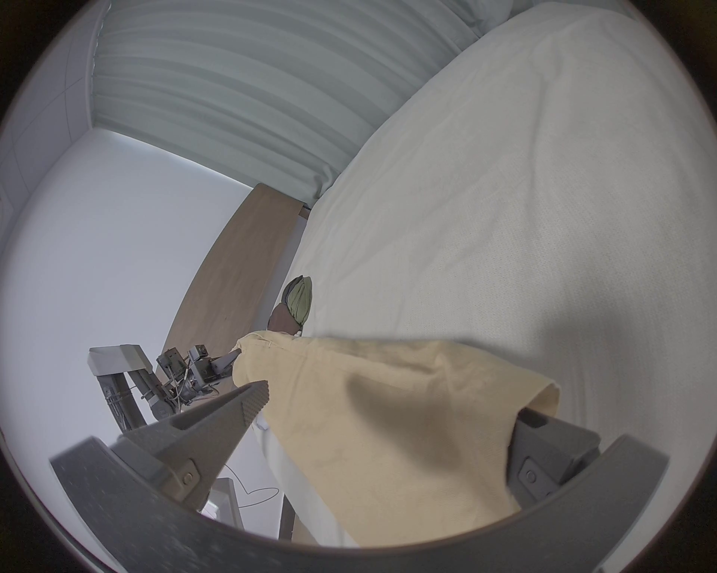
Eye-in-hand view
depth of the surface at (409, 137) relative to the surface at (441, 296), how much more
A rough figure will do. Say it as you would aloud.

Ten inches

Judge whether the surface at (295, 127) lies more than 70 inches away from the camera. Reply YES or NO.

NO

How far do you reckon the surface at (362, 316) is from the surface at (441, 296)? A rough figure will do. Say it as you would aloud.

Six inches

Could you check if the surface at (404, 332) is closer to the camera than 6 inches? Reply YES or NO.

NO

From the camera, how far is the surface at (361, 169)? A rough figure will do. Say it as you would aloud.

Twenty-eight inches

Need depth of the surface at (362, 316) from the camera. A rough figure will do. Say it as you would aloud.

Twelve inches

